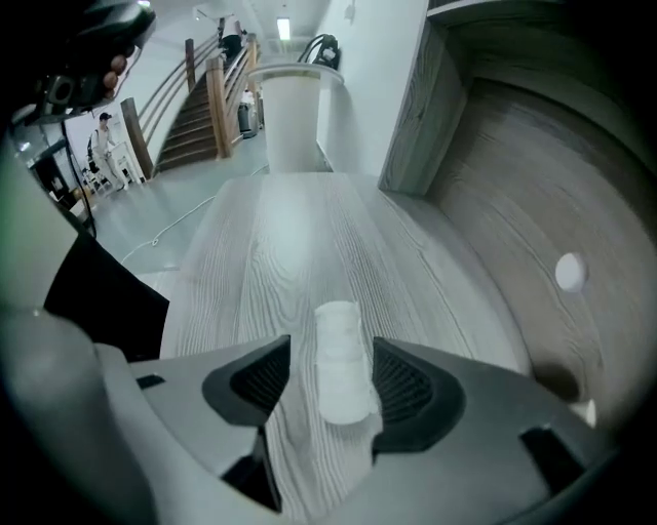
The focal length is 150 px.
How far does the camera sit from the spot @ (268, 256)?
18.1 cm
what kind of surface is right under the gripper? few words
pale grey wood-grain surface
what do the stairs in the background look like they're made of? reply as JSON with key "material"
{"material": "wood"}
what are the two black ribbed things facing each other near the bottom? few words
the gripper's finger pads
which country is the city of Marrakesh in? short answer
Morocco
